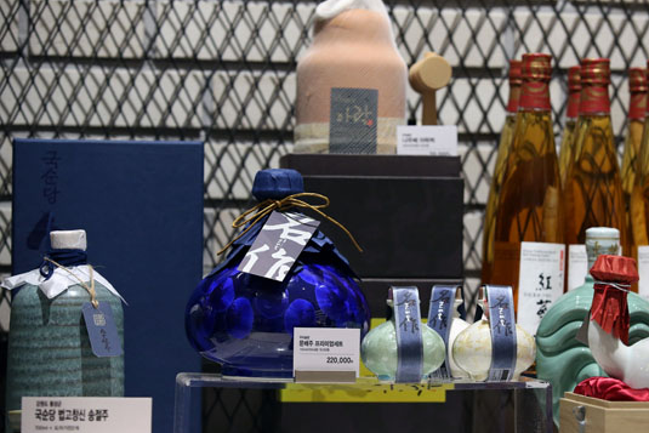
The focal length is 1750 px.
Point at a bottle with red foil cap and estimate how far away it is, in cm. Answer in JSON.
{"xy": [531, 204], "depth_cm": 164.6}
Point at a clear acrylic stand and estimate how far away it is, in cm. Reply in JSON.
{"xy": [522, 398], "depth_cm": 152.5}
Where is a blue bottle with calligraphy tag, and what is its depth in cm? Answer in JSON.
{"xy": [273, 284], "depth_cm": 138.5}
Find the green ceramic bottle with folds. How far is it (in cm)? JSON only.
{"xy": [570, 317], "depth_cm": 150.1}
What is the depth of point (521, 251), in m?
1.602
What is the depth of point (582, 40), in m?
1.849
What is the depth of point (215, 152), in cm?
178.4
